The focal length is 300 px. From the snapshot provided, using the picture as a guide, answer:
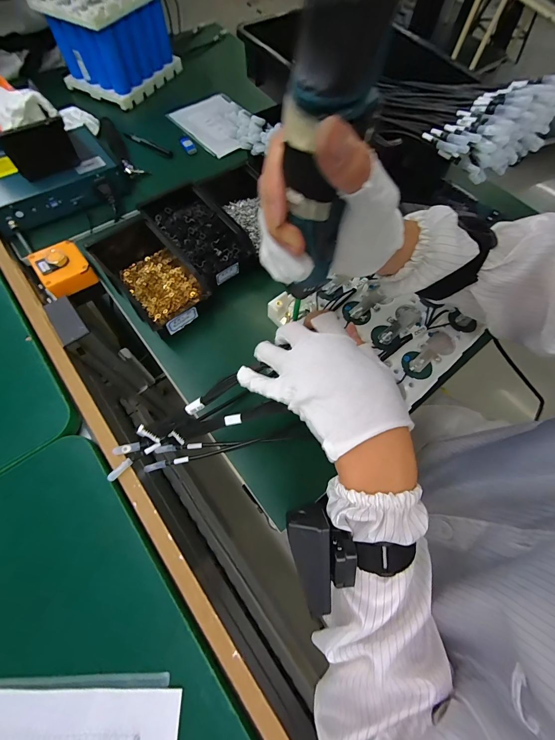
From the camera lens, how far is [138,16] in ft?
2.154

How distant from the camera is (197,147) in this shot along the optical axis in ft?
2.158

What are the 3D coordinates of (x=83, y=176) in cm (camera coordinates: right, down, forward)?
(-34.6, -34.5, 53.5)

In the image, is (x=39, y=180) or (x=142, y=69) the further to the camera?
(x=142, y=69)

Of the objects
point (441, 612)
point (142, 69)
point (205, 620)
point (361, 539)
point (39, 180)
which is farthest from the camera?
point (142, 69)

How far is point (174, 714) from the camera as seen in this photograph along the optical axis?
0.269m

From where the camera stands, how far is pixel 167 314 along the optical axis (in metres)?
0.475

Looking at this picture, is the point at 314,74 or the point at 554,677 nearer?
the point at 314,74

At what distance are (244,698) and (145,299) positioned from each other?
19.94 inches

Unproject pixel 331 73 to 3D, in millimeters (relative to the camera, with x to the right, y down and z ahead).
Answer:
(22, -119, 121)

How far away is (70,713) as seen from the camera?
0.267m

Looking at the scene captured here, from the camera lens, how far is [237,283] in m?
0.506

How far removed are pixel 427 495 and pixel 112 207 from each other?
69.8 cm

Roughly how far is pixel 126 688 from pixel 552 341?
0.497m

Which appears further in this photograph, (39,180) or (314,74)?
(39,180)

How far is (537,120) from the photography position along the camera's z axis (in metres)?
0.425

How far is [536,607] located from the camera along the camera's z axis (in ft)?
0.681

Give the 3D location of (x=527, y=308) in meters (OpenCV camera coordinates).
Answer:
(0.214, -0.053, 0.257)

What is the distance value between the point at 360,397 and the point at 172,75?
39.94 inches

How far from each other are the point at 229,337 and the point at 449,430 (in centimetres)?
40.5

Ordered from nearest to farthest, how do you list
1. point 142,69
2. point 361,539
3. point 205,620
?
point 361,539
point 205,620
point 142,69

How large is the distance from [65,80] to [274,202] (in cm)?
95.8

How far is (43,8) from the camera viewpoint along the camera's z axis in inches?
24.08
